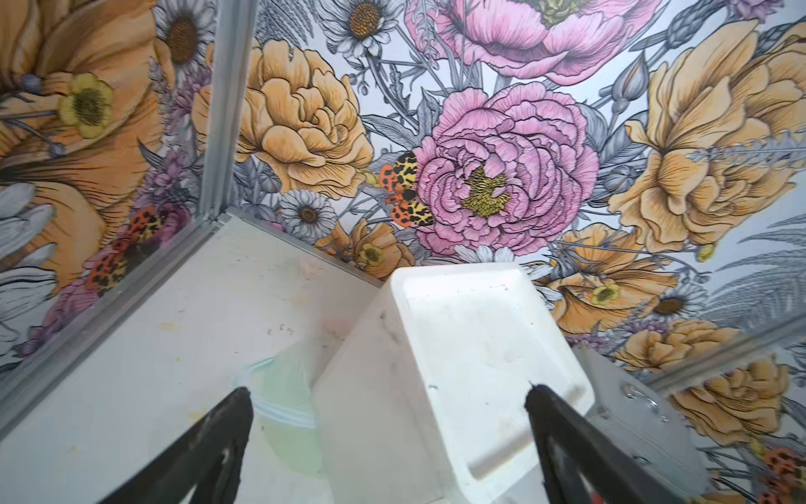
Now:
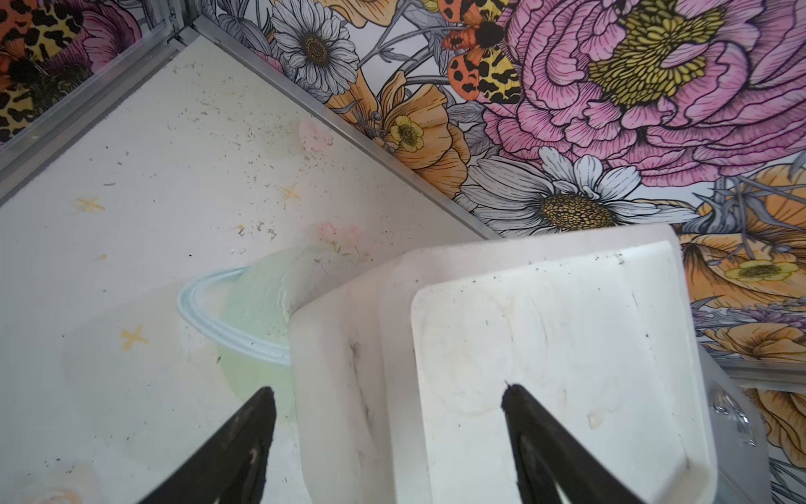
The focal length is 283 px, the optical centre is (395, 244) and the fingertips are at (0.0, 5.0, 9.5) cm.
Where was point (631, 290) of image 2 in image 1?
[515, 300]
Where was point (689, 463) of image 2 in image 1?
[577, 387]
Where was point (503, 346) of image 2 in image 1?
[449, 323]
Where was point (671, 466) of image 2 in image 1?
[566, 388]
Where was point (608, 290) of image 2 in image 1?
[501, 301]
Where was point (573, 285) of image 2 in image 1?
[479, 298]
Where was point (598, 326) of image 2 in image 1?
[503, 316]
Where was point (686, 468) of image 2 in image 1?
[576, 390]
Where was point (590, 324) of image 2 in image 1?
[498, 315]
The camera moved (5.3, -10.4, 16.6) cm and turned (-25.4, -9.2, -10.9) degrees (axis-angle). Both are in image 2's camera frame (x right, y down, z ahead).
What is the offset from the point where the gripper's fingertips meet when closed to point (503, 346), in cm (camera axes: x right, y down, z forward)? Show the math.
In image 1: (449, 323)
Lens distortion: small
Corrected for the turn = (449, 323) rotated by (25.4, 9.2, 10.9) degrees = (492, 210)
Shift in y = 210 - 346 = -136 px
Pixels from centre = 210 - 244 = -34 px
Depth = (focal length * move down - pixels from centre * move ahead) / shift = (283 * (-10.4) - (-34) * 16.6) / (-136) = (-2943.2 - (-564.4)) / (-136) = -2378.8 / (-136) = 17.5 cm
Right of the camera ~ 6.7 cm
Down from the camera ~ 6.0 cm
From the fingertips = (right, down, depth) - fingertips = (6.7, 6.0, 17.5) - (0.0, 5.0, 9.5) = (6.7, 1.0, 8.0) cm
Between the fingers? no
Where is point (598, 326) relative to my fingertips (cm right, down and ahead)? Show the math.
In image 1: (503, 316)
Lens distortion: small
Corrected for the turn = (503, 316) rotated by (25.4, 9.2, 10.9) degrees = (551, 214)
Shift in y = 214 - 326 = -112 px
Pixels from centre = 214 - 244 = -30 px
Depth = (focal length * move down - pixels from centre * move ahead) / shift = (283 * (-10.4) - (-30) * 16.6) / (-112) = (-2943.2 - (-498)) / (-112) = -2445.2 / (-112) = 21.8 cm
Right of the camera ~ 15.7 cm
Down from the camera ~ 6.0 cm
From the fingertips = (right, down, depth) - fingertips = (15.7, 6.0, 21.8) - (0.0, 5.0, 9.5) = (15.7, 1.0, 12.3) cm
Between the fingers? no
